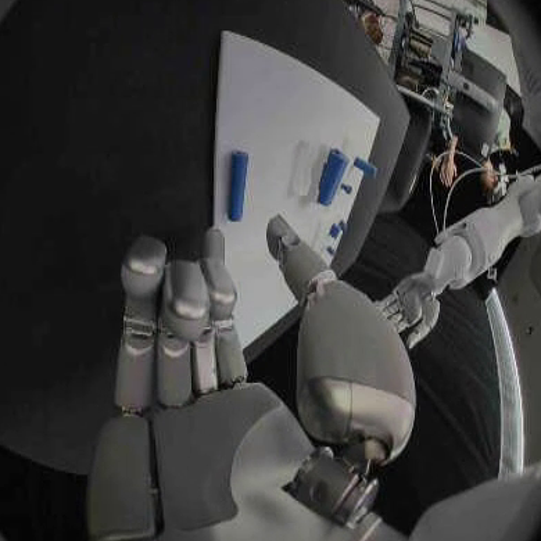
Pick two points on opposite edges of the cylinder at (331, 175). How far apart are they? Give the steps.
Actual span ≈ 6.0 cm
Opposite edges: (321, 202), (341, 152)
Span in pixels = √((341 − 321)² + (202 − 152)²) = 54 px
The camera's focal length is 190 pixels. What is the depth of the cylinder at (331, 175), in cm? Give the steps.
Depth = focal length × actual span ÷ span in pixels = 190 × 6.0 ÷ 54 = 21.1 cm
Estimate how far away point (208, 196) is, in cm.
15.8
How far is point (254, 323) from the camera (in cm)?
36.7
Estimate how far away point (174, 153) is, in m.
0.119
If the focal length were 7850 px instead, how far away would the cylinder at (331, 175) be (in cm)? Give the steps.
Depth = focal length × actual span ÷ span in pixels = 7850 × 6.0 ÷ 54 = 872.2 cm
